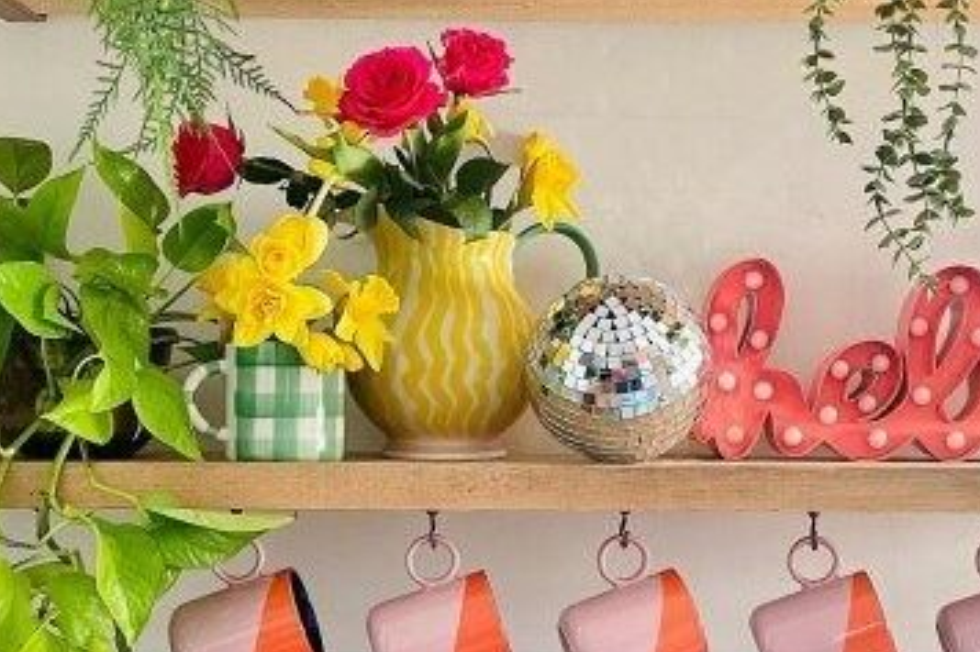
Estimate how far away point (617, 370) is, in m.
1.46
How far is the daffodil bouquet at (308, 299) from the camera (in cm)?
143.2
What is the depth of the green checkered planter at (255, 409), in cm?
146.2
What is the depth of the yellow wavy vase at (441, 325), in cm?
152.8
